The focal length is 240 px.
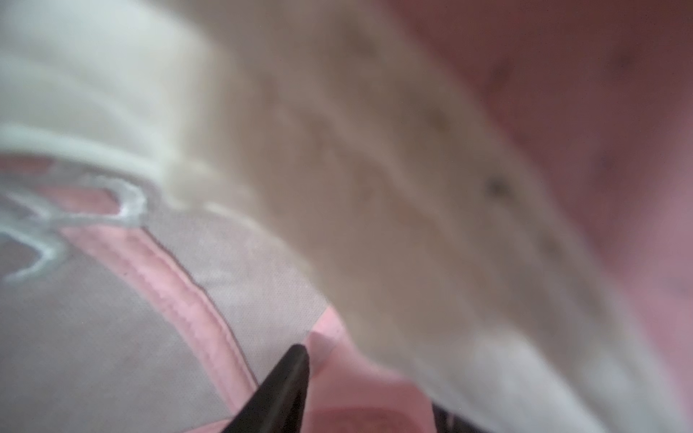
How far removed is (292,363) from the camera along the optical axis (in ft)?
0.282

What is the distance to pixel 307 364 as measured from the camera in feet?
0.324

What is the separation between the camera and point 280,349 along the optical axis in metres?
0.149
